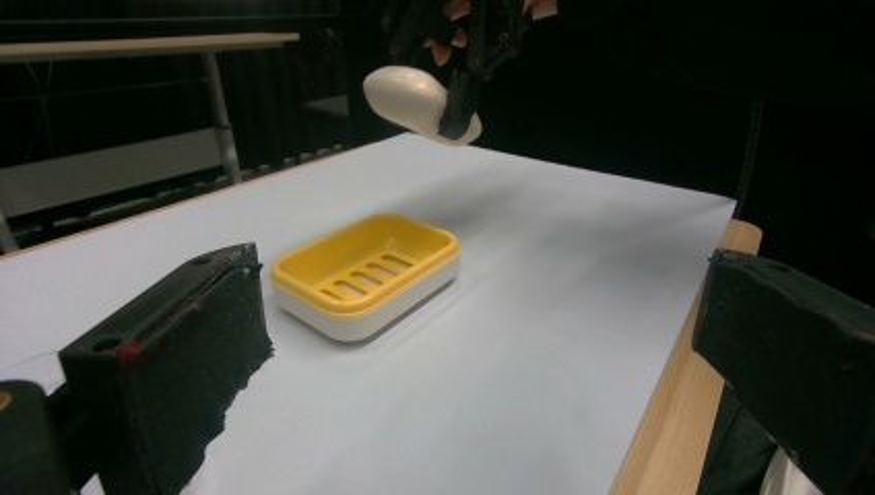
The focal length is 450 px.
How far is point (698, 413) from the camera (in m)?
0.272
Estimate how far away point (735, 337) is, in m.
0.080
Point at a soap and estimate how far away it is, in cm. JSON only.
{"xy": [411, 100], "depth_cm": 26.2}
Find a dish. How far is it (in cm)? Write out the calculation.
Location: (366, 271)
Edges: (290, 313), (455, 236)
Span in the image = sqrt((455 - 290)^2 + (313 - 236)^2) = 182 px
Actual span ≈ 13.5 cm
Distance = focal length * actual span / span in the image = 450 * 13.5 / 182 = 33.4 cm
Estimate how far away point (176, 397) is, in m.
0.064
